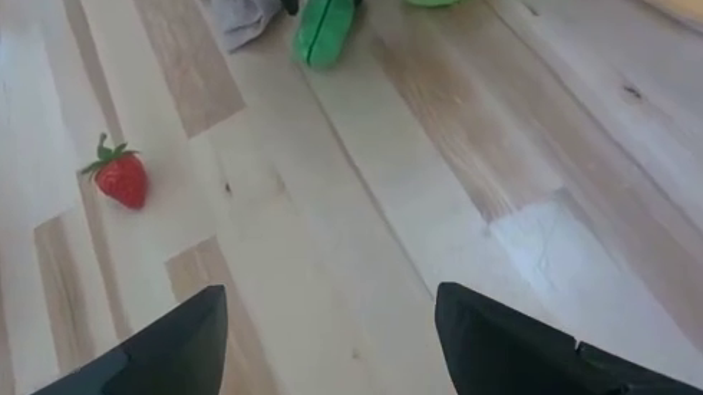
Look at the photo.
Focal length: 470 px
Fingertips: closer than 50 cm to the strawberry at (x=119, y=173)?
yes
